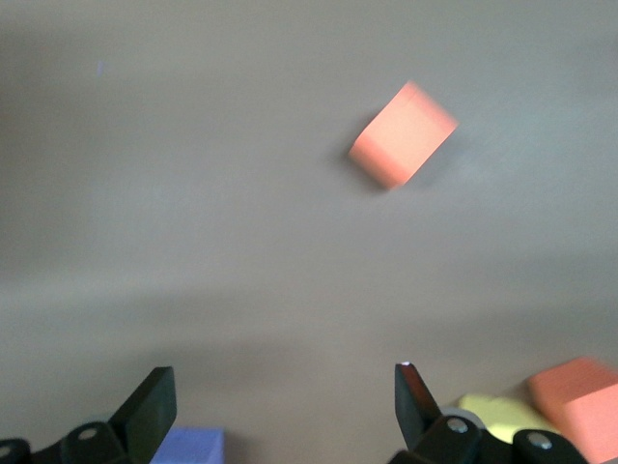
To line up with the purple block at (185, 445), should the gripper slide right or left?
Left.
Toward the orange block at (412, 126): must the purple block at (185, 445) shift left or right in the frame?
Right.
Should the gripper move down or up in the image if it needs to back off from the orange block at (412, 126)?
Down.
